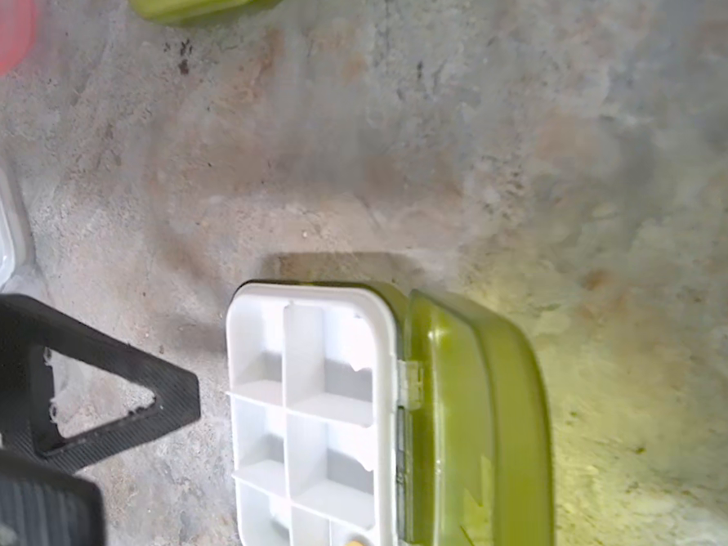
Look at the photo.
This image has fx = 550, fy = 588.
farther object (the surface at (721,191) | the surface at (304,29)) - the surface at (304,29)
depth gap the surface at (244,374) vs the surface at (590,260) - 5 centimeters
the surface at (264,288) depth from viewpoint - 17 centimeters
